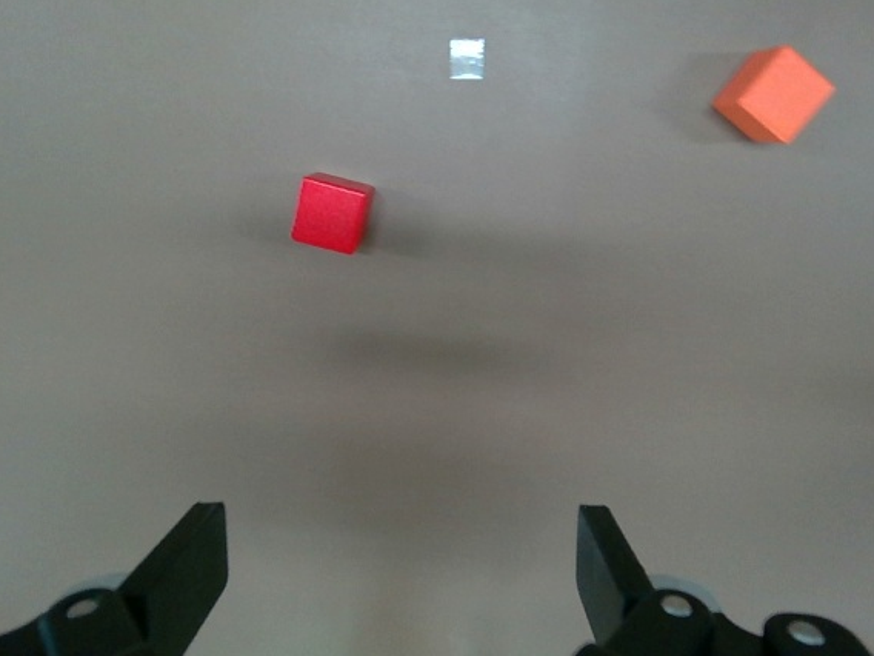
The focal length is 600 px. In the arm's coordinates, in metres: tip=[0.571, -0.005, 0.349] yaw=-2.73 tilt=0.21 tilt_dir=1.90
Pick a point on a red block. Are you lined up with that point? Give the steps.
Red block: at (333, 205)
Where the gripper would land: (436, 245)
Offset right in the picture: about -0.075 m
Offset up in the picture: about 0.040 m
Picture right, in the arm's axes = (cos(yaw), sin(yaw)) = (cos(-2.73), sin(-2.73)) = (-0.916, -0.400)
Picture up, in the arm's axes = (-sin(yaw), cos(yaw)) = (0.400, -0.916)
Move = offset right * picture right + offset up * picture up = -0.075 * (-0.916, -0.400) + 0.040 * (0.400, -0.916) = (0.085, -0.007) m
Goal = tip + move = (0.571, -0.005) + (0.085, -0.007) = (0.656, -0.012) m
Length of the move = sqrt(0.085^2 + (-0.007)^2) = 0.085 m
Lined up (within 0.02 m)? 0.085 >= 0.02, so no
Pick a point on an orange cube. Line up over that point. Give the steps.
Orange cube: at (777, 93)
Where the gripper would land: (436, 245)
Offset right in the picture: about 0.245 m
Offset up in the picture: about 0.117 m
Picture right, in the arm's axes = (cos(yaw), sin(yaw)) = (cos(-2.73), sin(-2.73)) = (-0.916, -0.400)
Picture up, in the arm's axes = (-sin(yaw), cos(yaw)) = (0.400, -0.916)
Move = offset right * picture right + offset up * picture up = 0.245 * (-0.916, -0.400) + 0.117 * (0.400, -0.916) = (-0.178, -0.205) m
Goal = tip + move = (0.571, -0.005) + (-0.178, -0.205) = (0.393, -0.210) m
Length of the move = sqrt((-0.178)^2 + (-0.205)^2) = 0.271 m
Lined up before the move (within 0.02 m)? 0.271 >= 0.02, so no
